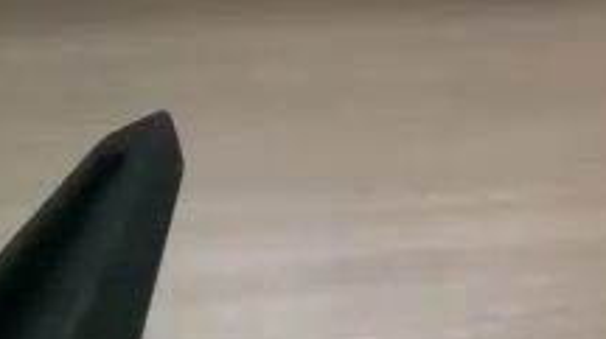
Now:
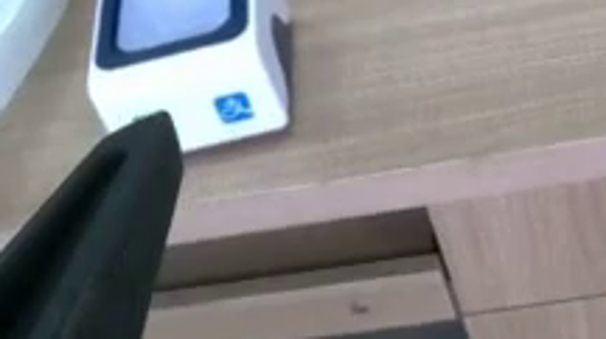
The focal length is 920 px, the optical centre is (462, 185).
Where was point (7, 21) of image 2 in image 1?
out of view
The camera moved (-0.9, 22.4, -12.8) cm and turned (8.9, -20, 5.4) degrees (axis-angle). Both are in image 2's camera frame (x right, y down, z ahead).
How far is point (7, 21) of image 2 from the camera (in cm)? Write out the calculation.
Same point in image 1: out of view, so can't triangulate
Depth: about 53.7 cm
